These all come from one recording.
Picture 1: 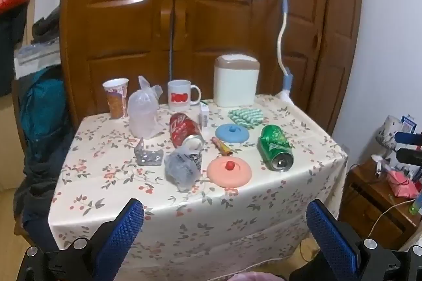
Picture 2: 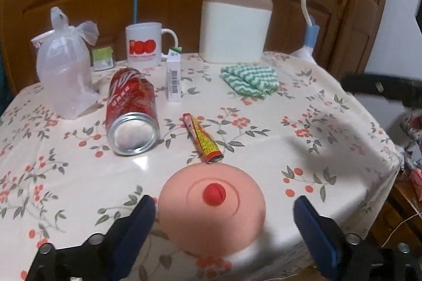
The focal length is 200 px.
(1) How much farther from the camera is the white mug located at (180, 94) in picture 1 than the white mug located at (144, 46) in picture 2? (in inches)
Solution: 11.6 inches.
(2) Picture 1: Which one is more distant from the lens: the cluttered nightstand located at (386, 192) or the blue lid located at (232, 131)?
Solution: The cluttered nightstand.
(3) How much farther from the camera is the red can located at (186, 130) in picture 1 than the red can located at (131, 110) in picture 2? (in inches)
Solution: 11.7 inches.
